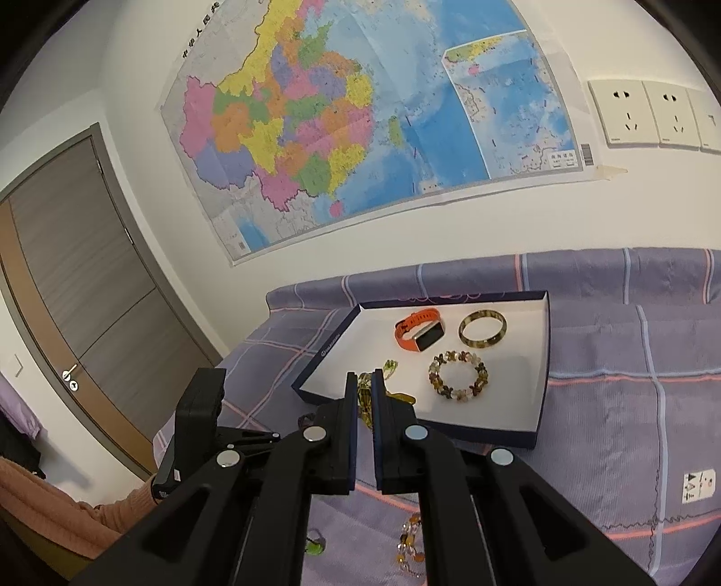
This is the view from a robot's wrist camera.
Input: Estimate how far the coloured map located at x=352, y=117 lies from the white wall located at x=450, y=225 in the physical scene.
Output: Looks like 23 cm.
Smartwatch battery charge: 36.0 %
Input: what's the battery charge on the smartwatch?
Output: 36.0 %
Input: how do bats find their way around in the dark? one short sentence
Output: Most bats use echolocation, making calls and listening for the echoes.
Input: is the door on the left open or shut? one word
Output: Shut
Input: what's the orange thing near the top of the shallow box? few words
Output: a watch with an orange strap
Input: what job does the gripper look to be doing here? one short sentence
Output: It seems to be moving small jewellery items into or out of a shallow box.
